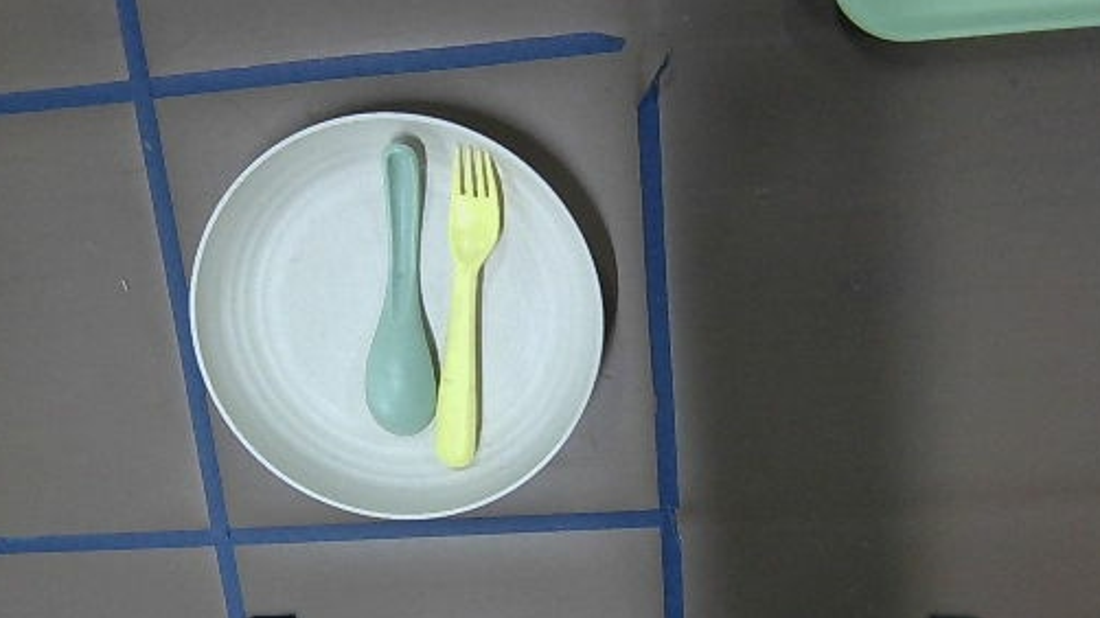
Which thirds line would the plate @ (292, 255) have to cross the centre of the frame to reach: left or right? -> right
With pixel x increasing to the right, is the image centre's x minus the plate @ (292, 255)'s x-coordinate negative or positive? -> positive
